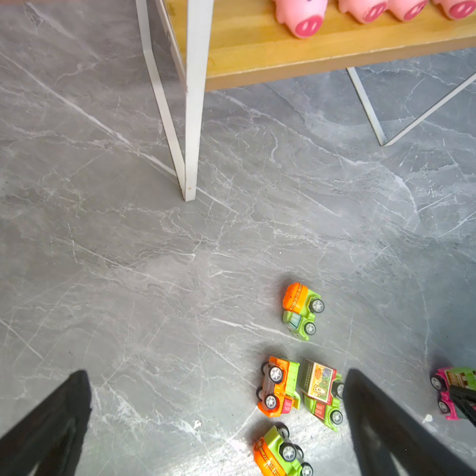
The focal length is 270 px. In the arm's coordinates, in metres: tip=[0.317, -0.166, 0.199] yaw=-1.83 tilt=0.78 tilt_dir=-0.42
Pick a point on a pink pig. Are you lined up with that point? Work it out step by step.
Pink pig: at (303, 22)
Spot straight below the gripper: (191, 344)
Gap right in the picture ≈ 0.053 m
Gap up in the picture ≈ 0.184 m
Picture right, in the arm's axes = (cos(yaw), sin(yaw)) = (cos(-1.83), sin(-1.83)) = (-0.256, -0.967)
Picture up, in the arm's axes = (-sin(yaw), cos(yaw)) = (0.967, -0.256)
Move = gap right · picture right + gap up · picture up = 0.053 · (-0.256, -0.967) + 0.184 · (0.967, -0.256) = (0.164, -0.098) m
Goal = tip + move = (0.317, -0.166) + (0.164, -0.098) = (0.481, -0.264) m
Distance to move = √(0.164² + (-0.098)²) = 0.191 m
Lined up (within 0.02 m)? 0.191 ≥ 0.02, so no
